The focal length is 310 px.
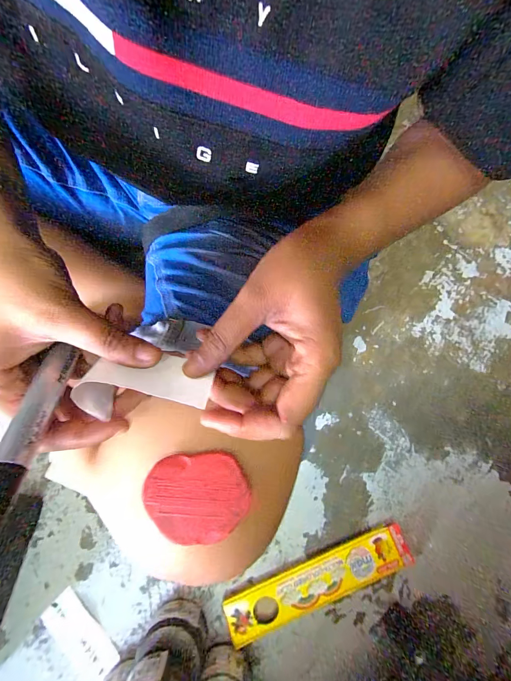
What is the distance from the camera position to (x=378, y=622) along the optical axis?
1.244 feet

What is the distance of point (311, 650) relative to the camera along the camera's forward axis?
1.205 feet

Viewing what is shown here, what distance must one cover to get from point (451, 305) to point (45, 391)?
53.9 centimetres

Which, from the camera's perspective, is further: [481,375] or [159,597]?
[481,375]

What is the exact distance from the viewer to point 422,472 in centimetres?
42.6

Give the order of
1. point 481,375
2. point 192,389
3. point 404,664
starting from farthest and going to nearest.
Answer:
point 481,375 > point 404,664 > point 192,389

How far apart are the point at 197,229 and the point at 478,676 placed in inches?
22.67

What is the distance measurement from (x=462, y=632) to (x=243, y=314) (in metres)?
0.485

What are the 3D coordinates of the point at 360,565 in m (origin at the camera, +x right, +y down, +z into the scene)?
(0.128, 0.275, 0.381)

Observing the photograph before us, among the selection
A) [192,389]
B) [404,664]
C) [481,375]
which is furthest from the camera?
[481,375]

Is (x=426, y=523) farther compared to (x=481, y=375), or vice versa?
(x=481, y=375)

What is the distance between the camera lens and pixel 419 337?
0.476 metres

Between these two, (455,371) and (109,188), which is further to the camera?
(455,371)

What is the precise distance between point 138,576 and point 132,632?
0.055 meters

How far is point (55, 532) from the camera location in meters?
0.395

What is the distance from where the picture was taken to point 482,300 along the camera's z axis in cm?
49.4

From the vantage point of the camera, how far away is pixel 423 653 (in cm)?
35.9

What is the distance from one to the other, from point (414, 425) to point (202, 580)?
0.354 meters

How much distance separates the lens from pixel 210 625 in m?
0.373

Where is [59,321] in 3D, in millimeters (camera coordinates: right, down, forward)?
(-102, -10, 161)

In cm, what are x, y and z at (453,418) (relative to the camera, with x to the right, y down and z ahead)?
(28.1, 11.1, 44.3)

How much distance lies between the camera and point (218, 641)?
369 mm

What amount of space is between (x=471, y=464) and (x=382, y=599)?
20.8 centimetres
